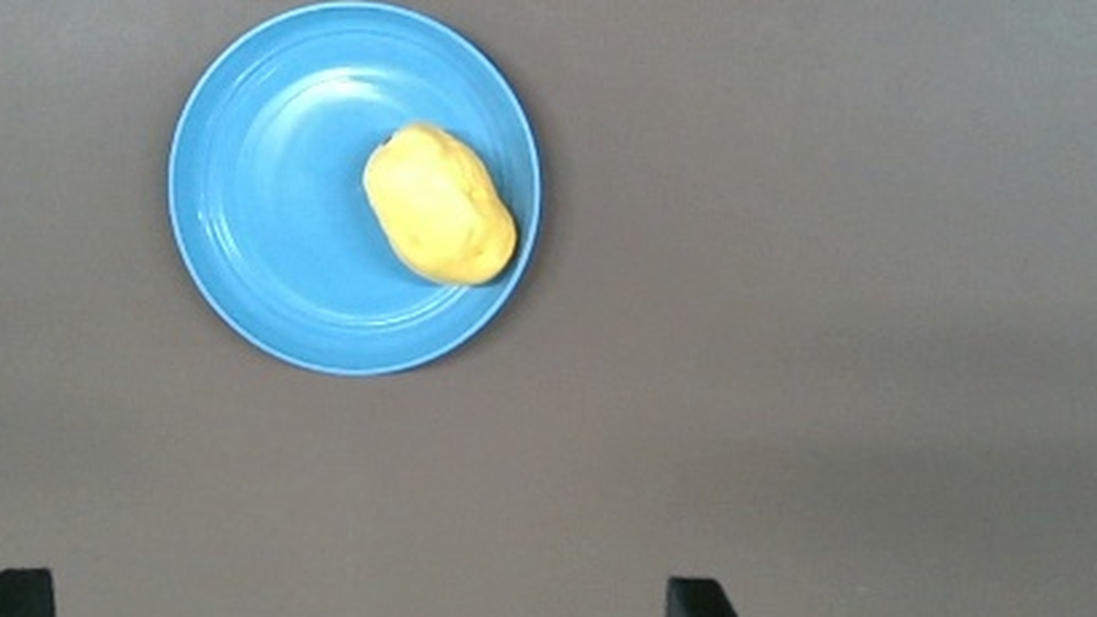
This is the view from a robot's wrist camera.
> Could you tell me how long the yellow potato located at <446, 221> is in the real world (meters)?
0.09 meters
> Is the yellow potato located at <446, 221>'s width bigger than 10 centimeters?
No
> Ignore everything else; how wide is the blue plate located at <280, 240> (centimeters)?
20 centimeters
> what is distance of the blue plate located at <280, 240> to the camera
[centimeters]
57 centimeters
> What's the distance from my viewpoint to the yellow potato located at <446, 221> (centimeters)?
52 centimeters
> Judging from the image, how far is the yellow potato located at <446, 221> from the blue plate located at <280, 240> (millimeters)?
104 millimeters
